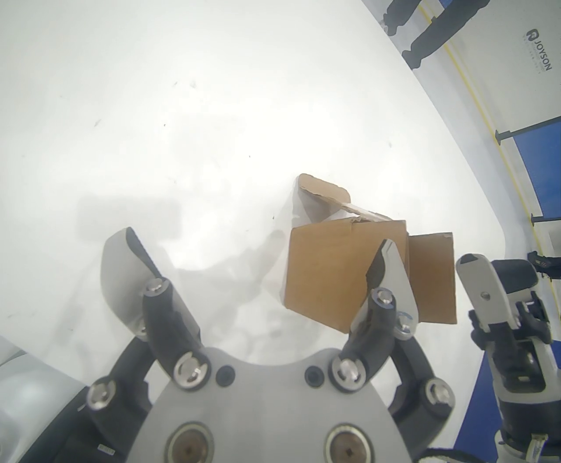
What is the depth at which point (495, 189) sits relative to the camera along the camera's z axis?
212.3 centimetres

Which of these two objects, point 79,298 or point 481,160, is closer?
point 79,298

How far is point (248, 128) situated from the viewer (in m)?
0.21

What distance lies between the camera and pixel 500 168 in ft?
7.44

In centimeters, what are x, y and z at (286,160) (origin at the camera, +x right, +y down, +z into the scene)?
(1.6, -7.7, 22.7)

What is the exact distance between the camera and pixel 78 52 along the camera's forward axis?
147 millimetres

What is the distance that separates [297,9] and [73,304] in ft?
1.29

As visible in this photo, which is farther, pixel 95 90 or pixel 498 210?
pixel 498 210

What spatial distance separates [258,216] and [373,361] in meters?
0.16

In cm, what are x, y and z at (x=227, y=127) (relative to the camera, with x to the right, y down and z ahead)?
(-4.3, -9.9, 19.9)

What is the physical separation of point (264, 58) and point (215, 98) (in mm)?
83

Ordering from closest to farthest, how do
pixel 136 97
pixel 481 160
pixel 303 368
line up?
1. pixel 303 368
2. pixel 136 97
3. pixel 481 160

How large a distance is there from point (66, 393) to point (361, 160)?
0.37 metres

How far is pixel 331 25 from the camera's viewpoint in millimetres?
276

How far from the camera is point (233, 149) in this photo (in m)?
0.20

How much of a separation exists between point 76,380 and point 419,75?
2.31 meters

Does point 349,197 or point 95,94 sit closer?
point 95,94

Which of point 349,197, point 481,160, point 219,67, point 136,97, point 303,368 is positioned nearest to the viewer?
point 303,368

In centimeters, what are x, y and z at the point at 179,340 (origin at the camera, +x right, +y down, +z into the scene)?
(-3.1, 3.7, 6.9)

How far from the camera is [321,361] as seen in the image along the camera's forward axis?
0.206ft

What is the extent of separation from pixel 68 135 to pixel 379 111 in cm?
36.6

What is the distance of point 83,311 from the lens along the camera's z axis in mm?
143

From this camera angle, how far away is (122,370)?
72 millimetres
